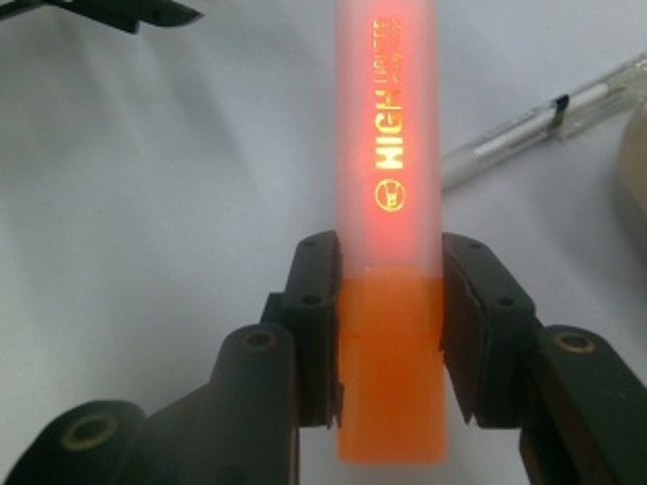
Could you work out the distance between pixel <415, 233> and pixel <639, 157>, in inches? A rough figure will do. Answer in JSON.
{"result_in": 4}
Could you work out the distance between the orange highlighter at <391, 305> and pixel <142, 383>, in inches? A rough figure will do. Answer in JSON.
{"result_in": 5}
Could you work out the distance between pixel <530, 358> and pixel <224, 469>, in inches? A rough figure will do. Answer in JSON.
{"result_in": 2}
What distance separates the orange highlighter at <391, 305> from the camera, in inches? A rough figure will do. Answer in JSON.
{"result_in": 3}
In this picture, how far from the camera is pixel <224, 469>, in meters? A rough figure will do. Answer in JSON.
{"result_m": 0.05}
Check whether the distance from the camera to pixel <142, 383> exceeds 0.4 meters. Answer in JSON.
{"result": false}
